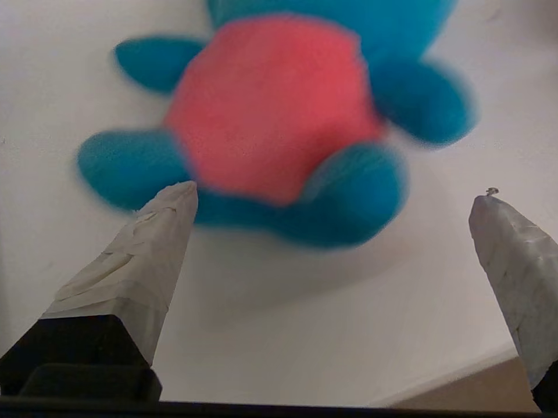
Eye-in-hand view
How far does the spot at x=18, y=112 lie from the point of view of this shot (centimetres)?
23.7 centimetres.
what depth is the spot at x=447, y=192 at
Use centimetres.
18.8 centimetres.
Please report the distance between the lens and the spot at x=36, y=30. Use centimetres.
26.5 centimetres.
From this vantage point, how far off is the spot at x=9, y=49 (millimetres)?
254 millimetres.
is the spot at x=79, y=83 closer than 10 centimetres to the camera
Nope.
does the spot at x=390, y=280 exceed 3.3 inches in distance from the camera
Yep.
